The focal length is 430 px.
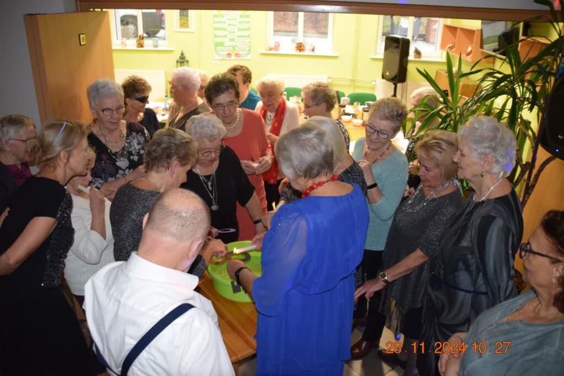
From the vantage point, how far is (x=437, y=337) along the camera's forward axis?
2.26 meters

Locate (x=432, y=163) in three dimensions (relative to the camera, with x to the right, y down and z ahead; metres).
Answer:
(0.84, -0.14, 2.40)

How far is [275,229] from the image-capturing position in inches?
70.4

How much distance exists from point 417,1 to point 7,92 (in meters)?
3.21

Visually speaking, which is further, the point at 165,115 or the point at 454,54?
the point at 454,54

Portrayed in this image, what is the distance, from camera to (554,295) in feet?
4.88

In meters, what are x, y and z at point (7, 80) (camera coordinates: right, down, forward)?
(-2.03, -0.80, 3.18)

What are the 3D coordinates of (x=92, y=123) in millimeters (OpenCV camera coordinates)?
(-1328, -456, 3029)

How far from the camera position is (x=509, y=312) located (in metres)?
1.67

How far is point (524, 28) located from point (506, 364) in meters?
4.05

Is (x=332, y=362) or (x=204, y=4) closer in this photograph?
(x=332, y=362)

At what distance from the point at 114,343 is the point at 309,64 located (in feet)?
25.8

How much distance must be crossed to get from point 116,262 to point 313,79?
299 inches

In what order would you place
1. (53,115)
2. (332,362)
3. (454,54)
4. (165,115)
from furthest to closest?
(454,54) > (165,115) > (53,115) > (332,362)

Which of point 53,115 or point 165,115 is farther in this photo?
point 165,115

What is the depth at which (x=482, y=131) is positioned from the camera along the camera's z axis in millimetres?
2092

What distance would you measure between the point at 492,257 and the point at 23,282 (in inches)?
86.7

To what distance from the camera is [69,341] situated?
224cm

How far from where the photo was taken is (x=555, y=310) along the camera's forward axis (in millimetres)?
1506

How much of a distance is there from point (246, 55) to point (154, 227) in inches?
302

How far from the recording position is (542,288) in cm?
152

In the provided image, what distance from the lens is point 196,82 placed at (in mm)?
3920

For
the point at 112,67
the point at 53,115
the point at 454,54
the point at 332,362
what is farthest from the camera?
the point at 454,54
